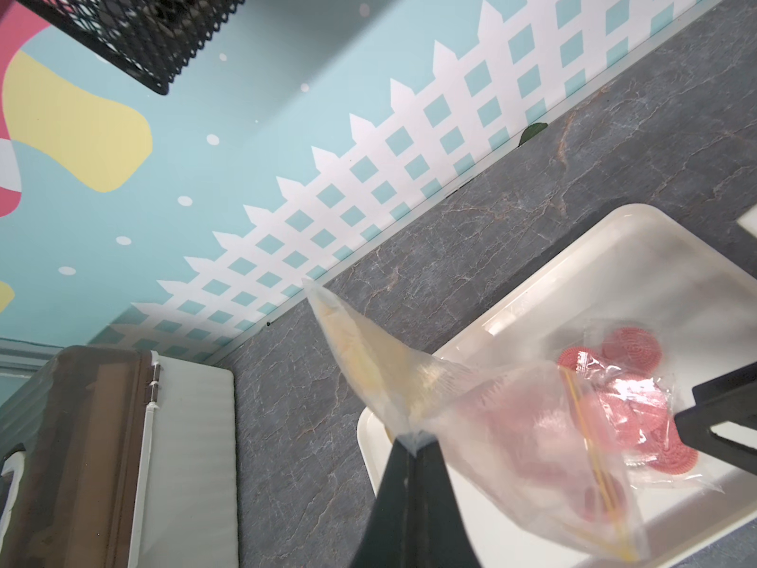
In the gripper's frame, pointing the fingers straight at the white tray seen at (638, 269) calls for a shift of 22 cm to the right and 5 cm down.
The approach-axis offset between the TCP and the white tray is 22 cm.
